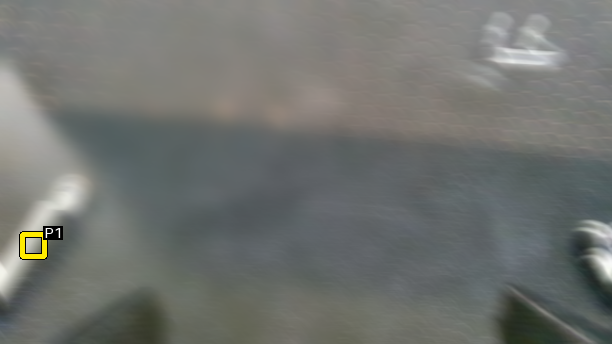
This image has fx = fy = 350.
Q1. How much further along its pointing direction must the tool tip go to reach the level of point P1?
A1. 109 millimetres.

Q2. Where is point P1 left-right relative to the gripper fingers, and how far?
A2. Left by 209 millimetres.

